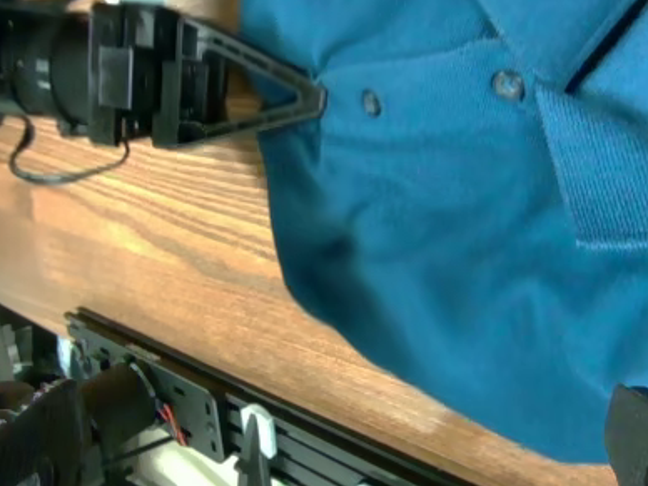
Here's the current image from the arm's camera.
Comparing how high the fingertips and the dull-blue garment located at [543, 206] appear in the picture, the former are lower.
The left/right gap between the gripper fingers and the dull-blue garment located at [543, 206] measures 0.08 meters right.
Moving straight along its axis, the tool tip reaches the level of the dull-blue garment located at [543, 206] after 0.14 meters.
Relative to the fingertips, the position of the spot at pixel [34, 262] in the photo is higher.
